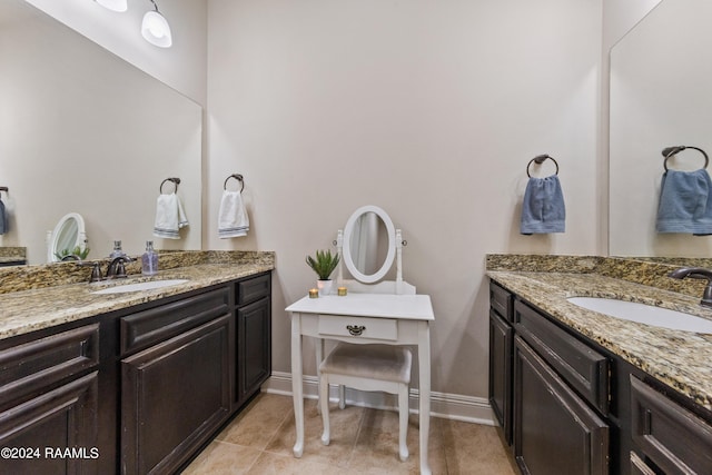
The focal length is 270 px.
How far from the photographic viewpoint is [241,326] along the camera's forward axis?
1.66 meters

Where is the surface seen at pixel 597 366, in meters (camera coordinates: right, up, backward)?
(0.61, -0.32, -0.68)

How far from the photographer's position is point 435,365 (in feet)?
5.82

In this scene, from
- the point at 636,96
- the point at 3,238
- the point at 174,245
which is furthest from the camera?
the point at 174,245

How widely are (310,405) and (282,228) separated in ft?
4.03

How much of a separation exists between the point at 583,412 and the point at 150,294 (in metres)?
1.50

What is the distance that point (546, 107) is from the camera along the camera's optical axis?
1644 millimetres

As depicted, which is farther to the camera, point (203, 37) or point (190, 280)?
point (203, 37)

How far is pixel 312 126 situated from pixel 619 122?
5.96ft

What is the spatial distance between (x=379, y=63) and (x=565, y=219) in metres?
1.53

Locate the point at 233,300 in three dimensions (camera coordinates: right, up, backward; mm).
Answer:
(-724, -374, -1605)

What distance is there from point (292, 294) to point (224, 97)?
63.1 inches

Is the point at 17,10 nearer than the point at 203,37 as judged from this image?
Yes

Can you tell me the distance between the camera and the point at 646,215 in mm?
1336

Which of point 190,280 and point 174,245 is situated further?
point 174,245

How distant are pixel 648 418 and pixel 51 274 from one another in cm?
211

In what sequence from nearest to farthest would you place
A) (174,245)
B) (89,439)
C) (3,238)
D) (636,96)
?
(89,439), (3,238), (636,96), (174,245)

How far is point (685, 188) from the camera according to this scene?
45.9 inches

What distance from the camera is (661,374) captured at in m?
0.50

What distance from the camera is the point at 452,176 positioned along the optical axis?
175 centimetres

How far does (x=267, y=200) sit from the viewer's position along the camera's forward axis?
2.02 metres

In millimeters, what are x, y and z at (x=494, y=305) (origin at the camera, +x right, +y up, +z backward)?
(809, -397, -1593)

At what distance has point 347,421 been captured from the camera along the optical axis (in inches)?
66.1
